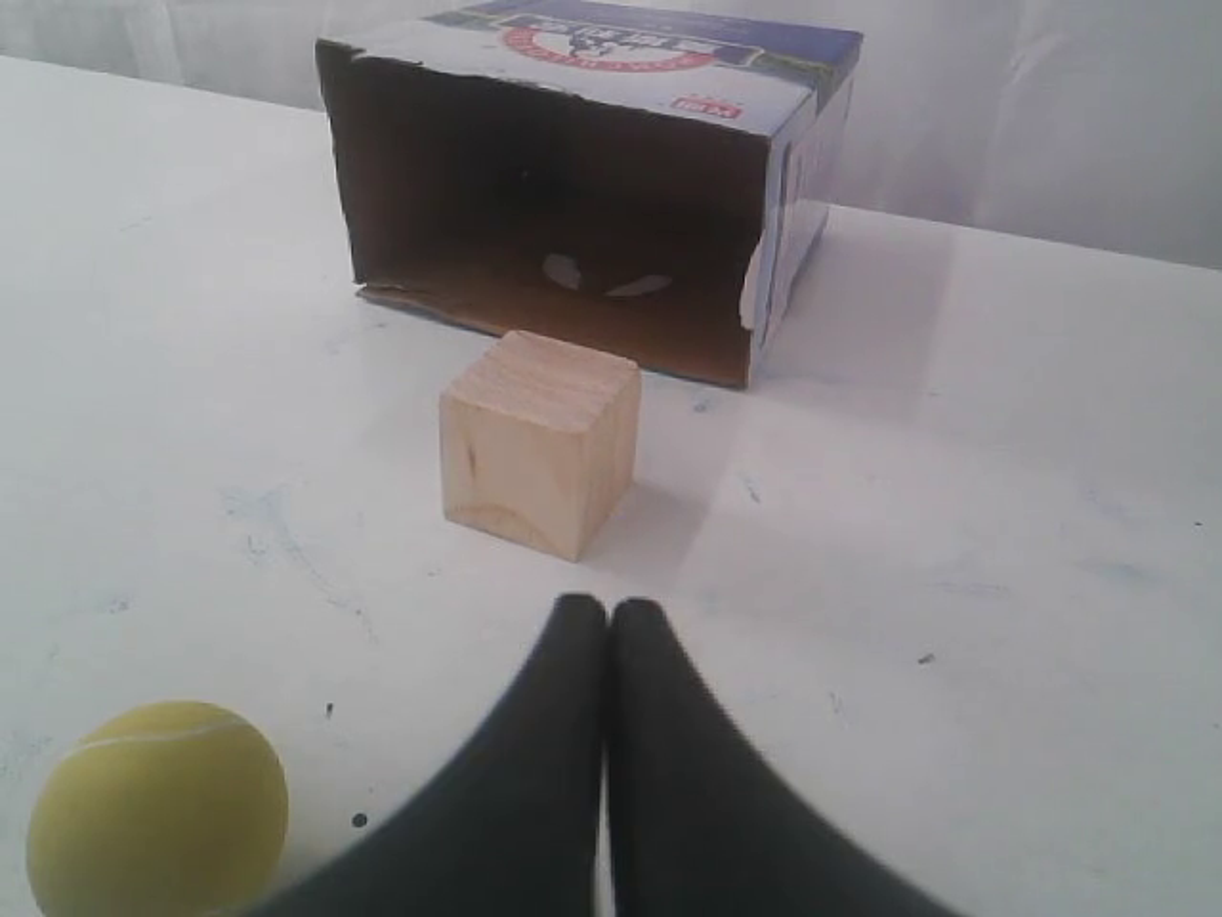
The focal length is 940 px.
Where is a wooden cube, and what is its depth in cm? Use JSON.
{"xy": [541, 419], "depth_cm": 33.8}
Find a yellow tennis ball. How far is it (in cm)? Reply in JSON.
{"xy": [159, 820], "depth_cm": 21.5}
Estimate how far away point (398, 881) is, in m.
0.061
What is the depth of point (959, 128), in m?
0.695
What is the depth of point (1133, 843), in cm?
27.8
